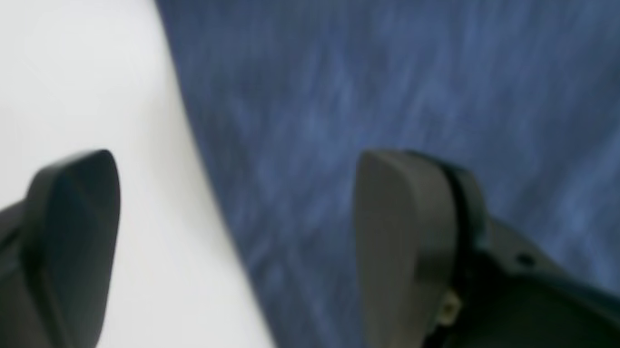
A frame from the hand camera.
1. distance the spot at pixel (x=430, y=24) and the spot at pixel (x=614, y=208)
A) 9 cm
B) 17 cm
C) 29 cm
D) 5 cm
A
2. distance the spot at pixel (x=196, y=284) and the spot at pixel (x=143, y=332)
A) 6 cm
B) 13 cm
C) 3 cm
C
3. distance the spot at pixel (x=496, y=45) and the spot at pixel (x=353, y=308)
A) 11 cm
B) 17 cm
A
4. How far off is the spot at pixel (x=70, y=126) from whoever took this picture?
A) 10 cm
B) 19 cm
B
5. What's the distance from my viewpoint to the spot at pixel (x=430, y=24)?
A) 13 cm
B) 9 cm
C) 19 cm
C
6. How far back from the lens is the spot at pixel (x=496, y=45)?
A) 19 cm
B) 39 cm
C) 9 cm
A
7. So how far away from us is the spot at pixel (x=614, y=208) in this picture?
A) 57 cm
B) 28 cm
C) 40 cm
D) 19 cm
D
